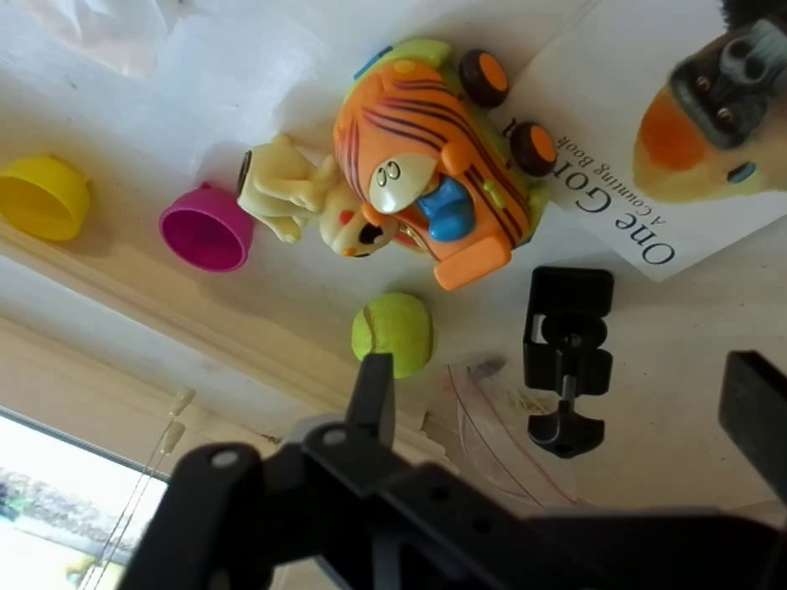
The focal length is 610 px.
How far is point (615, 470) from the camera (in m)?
0.620
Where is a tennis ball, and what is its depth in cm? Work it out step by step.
Pixel: (396, 334)
Opposite edges: (357, 314), (432, 350)
Apparent size = sqrt((432 - 357)**2 + (350 - 314)**2) = 83 px
Real size ~ 5.9 cm
Depth = focal length * real size / apparent size = 610 * 5.9 / 83 = 43.4 cm
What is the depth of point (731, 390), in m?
0.156
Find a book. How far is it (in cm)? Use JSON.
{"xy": [743, 137], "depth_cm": 30.3}
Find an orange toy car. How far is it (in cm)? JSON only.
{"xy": [425, 147], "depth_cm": 28.2}
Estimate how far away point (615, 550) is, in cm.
8.8
